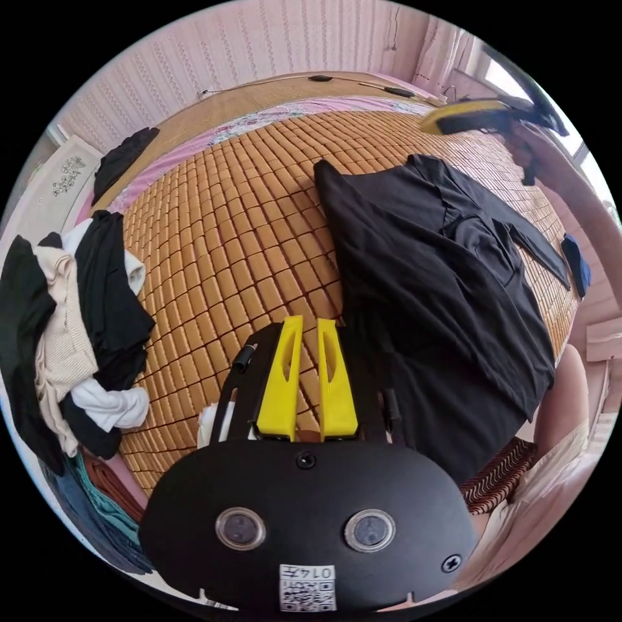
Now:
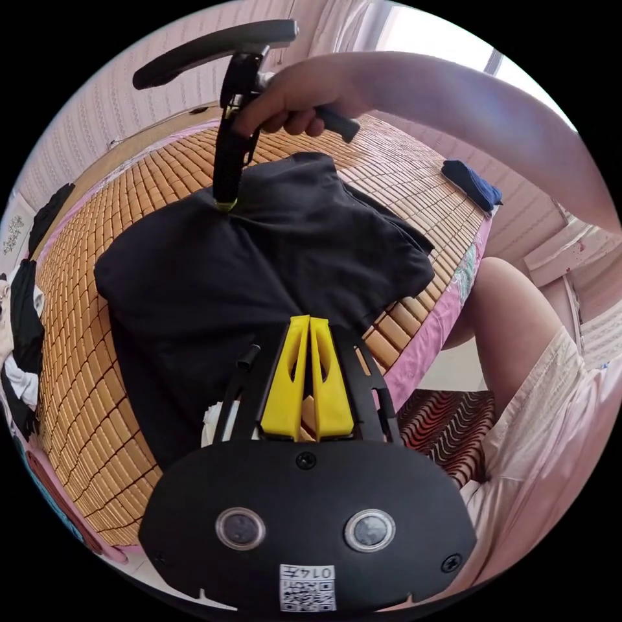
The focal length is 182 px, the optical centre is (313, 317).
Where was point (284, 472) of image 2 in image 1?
on the gripper
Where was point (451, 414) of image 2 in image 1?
[508, 451]
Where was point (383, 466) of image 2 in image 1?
on the gripper
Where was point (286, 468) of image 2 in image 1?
on the gripper
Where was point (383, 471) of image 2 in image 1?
on the gripper
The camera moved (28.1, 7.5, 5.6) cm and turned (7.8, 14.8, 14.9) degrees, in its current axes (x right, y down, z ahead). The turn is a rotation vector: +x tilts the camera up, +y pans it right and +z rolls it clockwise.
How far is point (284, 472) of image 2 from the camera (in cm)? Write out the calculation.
In image 1: it moves with the camera, so can't triangulate
Estimated depth ≈ 4.2 cm
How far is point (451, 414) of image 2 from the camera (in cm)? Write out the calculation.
In image 1: (508, 451)
Lens distortion: too large to triangulate
Estimated depth ≈ 27.1 cm
